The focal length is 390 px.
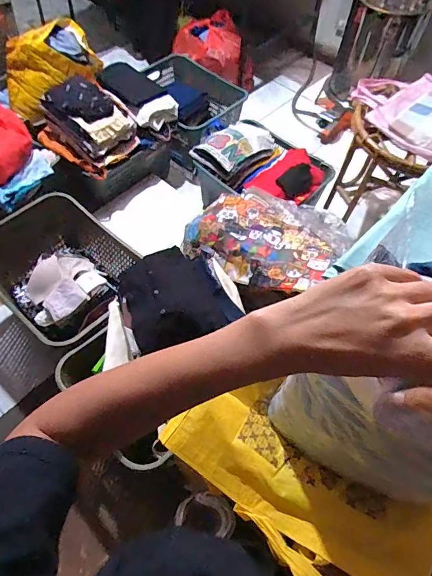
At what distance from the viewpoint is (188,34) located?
7.866ft

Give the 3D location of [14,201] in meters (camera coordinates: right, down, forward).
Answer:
(-0.788, -0.332, 1.549)

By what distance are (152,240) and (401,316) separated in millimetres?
2012

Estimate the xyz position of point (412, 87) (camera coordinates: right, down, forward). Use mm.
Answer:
(802, -811, 1724)

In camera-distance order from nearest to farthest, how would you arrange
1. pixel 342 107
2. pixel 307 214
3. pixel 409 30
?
1. pixel 307 214
2. pixel 409 30
3. pixel 342 107

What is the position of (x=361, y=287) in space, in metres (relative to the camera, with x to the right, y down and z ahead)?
(0.087, 0.001, 0.239)

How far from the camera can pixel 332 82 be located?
2.40m

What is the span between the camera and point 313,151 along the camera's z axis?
7.543 ft

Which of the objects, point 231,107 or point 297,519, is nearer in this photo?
point 297,519

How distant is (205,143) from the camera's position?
173.3cm

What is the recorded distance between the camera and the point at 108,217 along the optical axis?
186.4 centimetres

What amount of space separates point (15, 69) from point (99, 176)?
590mm

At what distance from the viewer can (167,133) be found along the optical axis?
1911 millimetres

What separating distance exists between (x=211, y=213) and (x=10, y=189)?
0.83 m

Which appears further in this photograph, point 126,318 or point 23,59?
point 23,59

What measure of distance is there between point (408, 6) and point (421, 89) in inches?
24.78

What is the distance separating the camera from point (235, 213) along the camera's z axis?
1.24 metres

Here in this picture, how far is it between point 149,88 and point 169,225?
681 millimetres

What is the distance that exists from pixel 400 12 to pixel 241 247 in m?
1.68

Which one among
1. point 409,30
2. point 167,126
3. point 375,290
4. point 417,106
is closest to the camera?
point 375,290

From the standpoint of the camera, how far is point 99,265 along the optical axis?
1.58 metres

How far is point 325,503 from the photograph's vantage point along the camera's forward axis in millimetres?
549

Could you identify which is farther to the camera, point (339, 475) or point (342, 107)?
point (342, 107)
